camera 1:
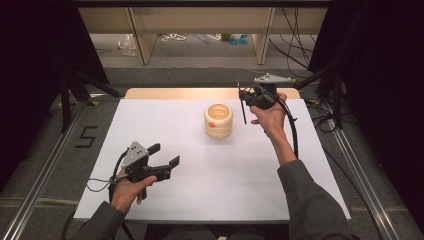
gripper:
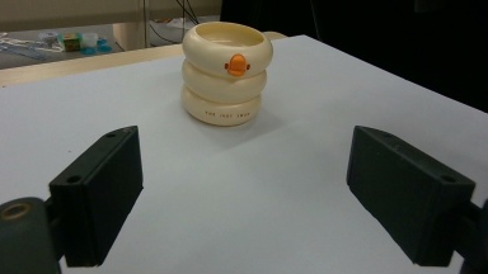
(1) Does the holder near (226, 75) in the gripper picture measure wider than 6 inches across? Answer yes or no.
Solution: No
